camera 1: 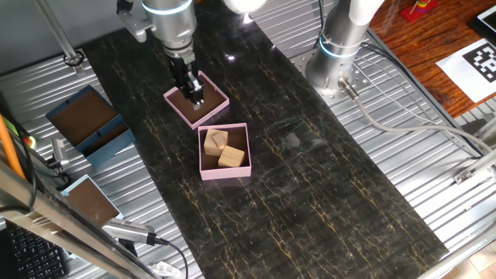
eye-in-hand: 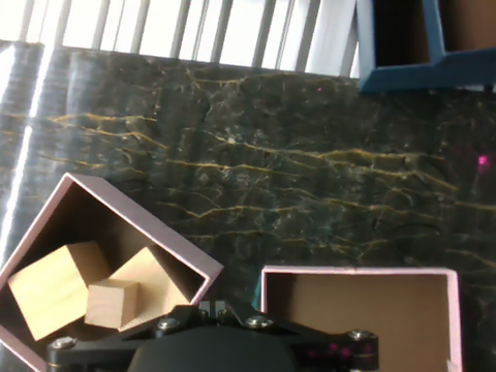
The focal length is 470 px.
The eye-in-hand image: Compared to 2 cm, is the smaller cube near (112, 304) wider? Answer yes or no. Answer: yes
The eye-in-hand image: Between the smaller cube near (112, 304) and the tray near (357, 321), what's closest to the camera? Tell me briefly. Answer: Closer: the smaller cube
